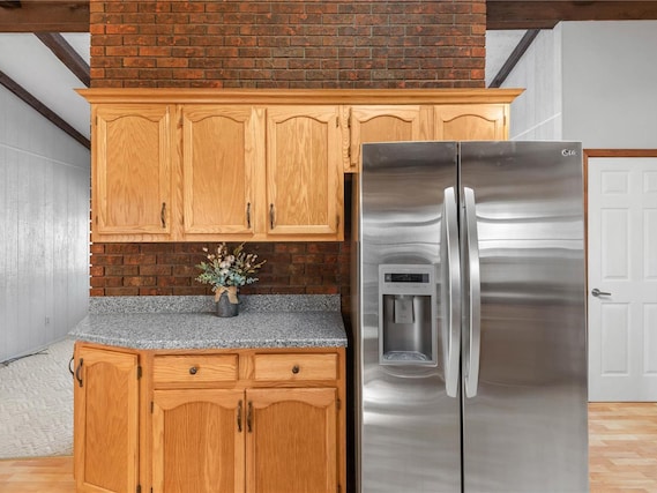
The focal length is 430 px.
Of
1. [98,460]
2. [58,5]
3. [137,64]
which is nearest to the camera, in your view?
[98,460]

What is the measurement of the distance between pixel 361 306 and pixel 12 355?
499 cm

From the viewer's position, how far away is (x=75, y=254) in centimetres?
646

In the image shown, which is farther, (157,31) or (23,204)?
(23,204)

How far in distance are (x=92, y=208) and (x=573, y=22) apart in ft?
13.0

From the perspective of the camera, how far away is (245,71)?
2726 millimetres

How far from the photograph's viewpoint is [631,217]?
11.8ft

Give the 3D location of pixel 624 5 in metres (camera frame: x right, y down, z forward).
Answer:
(2.39, -1.95, 3.52)

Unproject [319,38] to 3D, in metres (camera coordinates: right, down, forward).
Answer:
(-0.06, -1.33, 2.75)

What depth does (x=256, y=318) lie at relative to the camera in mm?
2501

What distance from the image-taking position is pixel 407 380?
5.98 ft

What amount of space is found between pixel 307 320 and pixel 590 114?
2993 millimetres

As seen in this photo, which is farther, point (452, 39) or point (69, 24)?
point (69, 24)

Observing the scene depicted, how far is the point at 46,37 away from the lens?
4.05m

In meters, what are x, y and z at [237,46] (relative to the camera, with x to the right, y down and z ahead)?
(-0.58, -1.27, 2.73)

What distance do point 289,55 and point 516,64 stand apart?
9.97 ft

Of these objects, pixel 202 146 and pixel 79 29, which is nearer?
pixel 202 146

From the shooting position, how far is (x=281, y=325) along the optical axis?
231cm

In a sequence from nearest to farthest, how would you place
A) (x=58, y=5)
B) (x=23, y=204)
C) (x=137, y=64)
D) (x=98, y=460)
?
1. (x=98, y=460)
2. (x=137, y=64)
3. (x=58, y=5)
4. (x=23, y=204)

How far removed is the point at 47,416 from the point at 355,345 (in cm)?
271

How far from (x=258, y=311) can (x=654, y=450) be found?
272cm

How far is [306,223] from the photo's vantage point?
2428mm

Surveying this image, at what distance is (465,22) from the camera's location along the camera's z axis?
2.77 m
